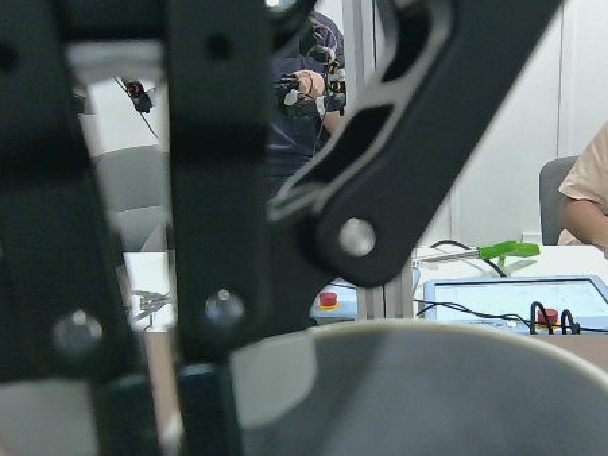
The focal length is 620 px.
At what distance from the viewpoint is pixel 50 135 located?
0.078 metres

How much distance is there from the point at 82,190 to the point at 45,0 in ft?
0.074

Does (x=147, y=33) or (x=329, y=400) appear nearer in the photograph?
(x=147, y=33)

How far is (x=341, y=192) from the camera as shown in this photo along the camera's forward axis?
0.319 ft

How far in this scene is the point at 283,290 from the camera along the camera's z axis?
0.098 m

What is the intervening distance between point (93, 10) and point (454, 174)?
2.24 inches

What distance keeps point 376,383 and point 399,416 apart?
0.010 meters

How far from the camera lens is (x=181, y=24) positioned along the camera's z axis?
0.080 metres

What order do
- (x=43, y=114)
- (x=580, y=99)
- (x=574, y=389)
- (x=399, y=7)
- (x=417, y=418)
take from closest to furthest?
(x=43, y=114) < (x=399, y=7) < (x=574, y=389) < (x=417, y=418) < (x=580, y=99)

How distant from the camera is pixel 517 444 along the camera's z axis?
139 mm

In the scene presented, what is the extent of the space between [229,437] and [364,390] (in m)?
0.064

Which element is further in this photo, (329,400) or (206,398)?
(329,400)

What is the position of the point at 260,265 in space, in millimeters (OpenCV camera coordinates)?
(-6, 6, 93)

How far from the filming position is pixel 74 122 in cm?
8.0

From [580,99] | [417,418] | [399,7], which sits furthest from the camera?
[580,99]

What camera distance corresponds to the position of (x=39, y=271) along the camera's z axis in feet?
0.269

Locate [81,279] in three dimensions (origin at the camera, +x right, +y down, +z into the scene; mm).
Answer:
(-29, 7, 83)

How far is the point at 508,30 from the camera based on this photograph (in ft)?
0.303

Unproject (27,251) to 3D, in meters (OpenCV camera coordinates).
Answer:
(-0.035, 0.003, 0.081)

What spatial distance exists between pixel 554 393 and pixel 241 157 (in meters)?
0.088

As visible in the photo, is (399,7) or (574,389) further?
(574,389)

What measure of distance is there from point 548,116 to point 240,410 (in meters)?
2.580

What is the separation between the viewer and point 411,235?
10.1 cm
